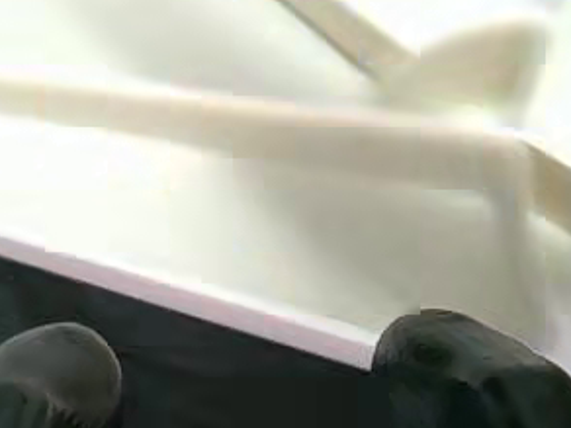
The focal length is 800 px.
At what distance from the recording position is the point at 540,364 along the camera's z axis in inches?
3.00

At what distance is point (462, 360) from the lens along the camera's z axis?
0.079 m

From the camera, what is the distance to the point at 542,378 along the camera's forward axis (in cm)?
7.4

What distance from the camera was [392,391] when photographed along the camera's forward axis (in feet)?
0.323

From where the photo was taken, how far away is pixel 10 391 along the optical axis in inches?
2.71
